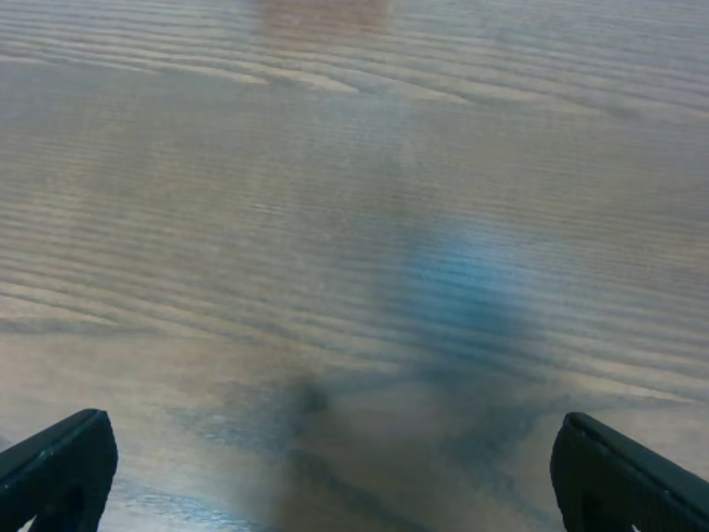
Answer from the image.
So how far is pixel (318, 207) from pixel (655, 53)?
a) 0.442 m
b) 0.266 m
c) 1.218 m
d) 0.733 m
b
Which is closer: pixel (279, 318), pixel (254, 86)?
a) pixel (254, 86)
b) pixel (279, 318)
b
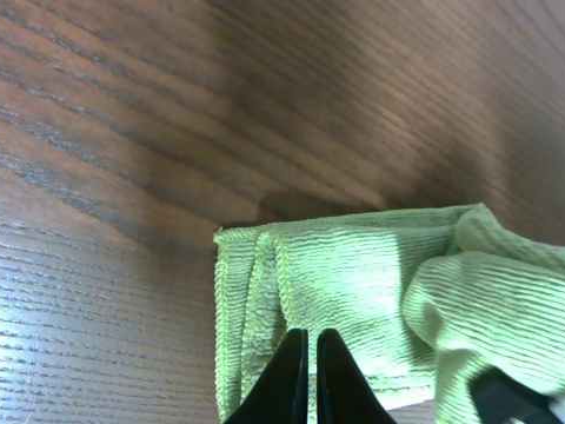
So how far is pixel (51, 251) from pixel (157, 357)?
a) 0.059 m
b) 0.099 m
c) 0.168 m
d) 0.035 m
a
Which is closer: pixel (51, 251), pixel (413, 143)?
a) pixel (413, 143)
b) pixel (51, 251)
b
